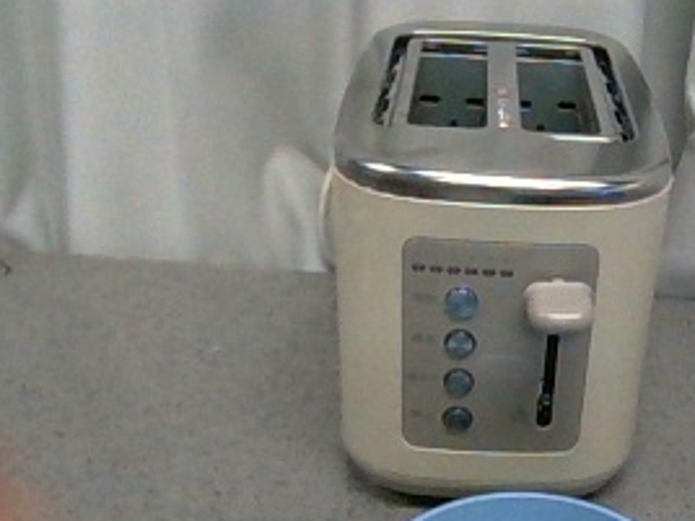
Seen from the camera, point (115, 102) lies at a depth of 0.727 metres.
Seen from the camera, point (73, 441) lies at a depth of 0.575 metres.
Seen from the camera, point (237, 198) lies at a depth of 0.749 metres.
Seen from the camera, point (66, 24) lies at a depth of 0.708 metres.
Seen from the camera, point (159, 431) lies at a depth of 0.582 metres.
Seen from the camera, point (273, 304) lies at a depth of 0.712 metres.
